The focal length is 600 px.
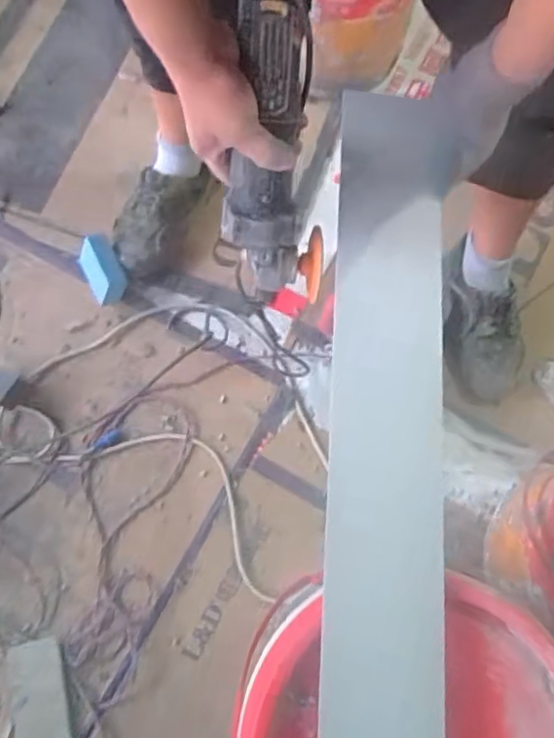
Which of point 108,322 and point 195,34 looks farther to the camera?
point 108,322

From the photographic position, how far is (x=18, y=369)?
94.6 centimetres

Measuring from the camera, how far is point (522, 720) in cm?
51.8

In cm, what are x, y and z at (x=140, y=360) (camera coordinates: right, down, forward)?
(-22.0, -1.3, 98.2)

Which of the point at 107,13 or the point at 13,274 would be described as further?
the point at 107,13

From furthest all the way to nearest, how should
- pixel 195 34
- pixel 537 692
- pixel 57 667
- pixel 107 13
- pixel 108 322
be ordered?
1. pixel 107 13
2. pixel 108 322
3. pixel 57 667
4. pixel 537 692
5. pixel 195 34

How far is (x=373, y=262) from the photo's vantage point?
1.944ft

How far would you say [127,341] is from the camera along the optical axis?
0.990m

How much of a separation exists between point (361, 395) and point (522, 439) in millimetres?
504

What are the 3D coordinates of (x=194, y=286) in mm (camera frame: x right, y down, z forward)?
(-138, -138, 1015)

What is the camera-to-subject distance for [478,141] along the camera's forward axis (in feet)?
1.954

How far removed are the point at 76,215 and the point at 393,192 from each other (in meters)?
0.653

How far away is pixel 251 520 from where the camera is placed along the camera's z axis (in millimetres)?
903

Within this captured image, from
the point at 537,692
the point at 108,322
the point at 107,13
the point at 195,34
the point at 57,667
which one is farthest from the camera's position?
the point at 107,13

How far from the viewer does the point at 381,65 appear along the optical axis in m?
1.117

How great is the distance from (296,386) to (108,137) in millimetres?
574

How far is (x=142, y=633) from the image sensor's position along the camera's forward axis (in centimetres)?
84.8

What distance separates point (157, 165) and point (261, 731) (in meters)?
0.815

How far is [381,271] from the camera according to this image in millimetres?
591

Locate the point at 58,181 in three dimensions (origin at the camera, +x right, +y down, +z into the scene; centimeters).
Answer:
(-38.3, -32.9, 107.3)

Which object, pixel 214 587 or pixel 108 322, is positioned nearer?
pixel 214 587

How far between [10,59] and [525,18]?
1011mm

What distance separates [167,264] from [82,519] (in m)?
0.434
